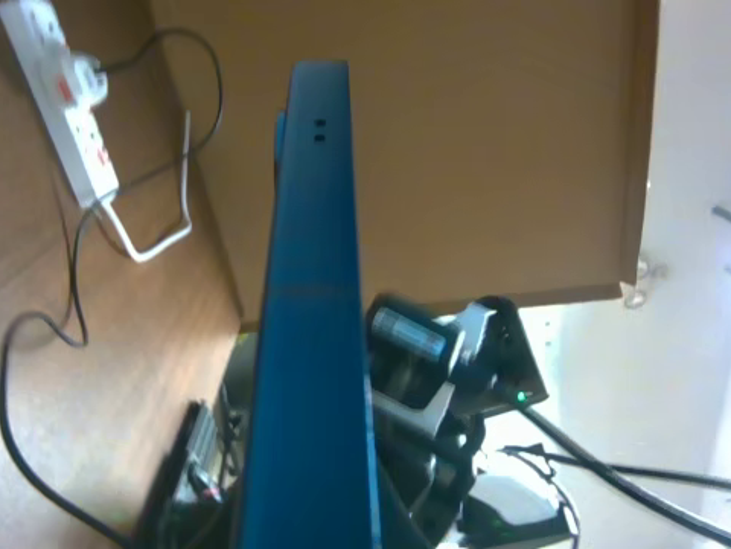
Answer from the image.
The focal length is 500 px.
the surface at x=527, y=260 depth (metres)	1.0
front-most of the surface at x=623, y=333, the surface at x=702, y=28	surface at x=702, y=28
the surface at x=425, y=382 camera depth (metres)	0.2
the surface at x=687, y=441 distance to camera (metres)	3.5
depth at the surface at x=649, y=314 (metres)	3.1
